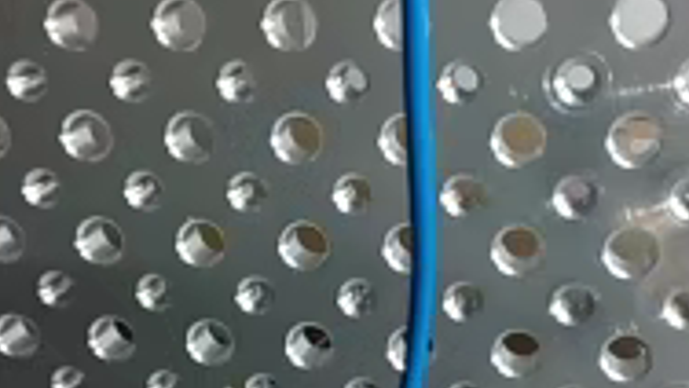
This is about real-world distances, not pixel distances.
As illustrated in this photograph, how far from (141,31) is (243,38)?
0.062 ft

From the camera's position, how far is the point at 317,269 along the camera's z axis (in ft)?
0.681

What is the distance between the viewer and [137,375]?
0.221m

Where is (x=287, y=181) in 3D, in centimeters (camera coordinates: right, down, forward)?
(-1.0, -0.2, 20.5)

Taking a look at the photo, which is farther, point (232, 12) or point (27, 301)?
point (27, 301)

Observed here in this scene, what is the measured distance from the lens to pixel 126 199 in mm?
212

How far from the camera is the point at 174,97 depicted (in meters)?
0.206

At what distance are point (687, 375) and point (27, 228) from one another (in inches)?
5.05

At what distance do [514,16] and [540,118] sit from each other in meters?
0.018

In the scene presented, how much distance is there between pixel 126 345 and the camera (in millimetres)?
224

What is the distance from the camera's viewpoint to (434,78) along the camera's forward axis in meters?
0.195

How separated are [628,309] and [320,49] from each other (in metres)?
0.072

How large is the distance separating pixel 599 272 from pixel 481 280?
2.1 cm

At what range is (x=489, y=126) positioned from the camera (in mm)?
194

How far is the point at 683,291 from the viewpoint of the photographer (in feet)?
0.634

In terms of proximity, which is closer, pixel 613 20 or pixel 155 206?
pixel 613 20

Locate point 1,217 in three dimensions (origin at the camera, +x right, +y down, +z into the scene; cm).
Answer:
(-6.6, 0.5, 21.9)

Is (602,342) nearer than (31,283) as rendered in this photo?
Yes

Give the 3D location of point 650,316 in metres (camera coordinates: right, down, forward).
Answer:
(0.055, 0.022, 0.195)

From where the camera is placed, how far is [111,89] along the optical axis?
208 millimetres

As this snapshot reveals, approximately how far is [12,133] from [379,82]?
71 mm
